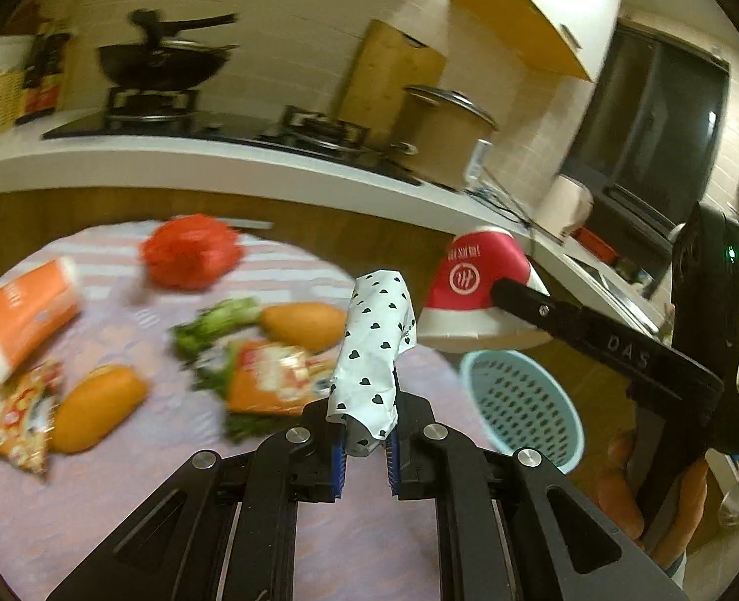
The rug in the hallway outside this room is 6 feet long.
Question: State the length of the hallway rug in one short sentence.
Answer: The hallway rug is 6 feet long.

Question: camera to the crumpled white heart-print wrapper at pixel (373,349) distance pls
In centimetres, please. Roughly is fine. Say it as you would aloud.
Answer: Ten centimetres.

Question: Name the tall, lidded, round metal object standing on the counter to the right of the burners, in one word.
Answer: Pot

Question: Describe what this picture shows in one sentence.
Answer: A gripper holds a crumpled white wrapper with black hearts over a cloth-covered table of food items and packets in a kitchen, while another black gripper on the right holds a red and white paper cup.

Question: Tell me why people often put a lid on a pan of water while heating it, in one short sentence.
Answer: A lid traps heat so the water boils faster.

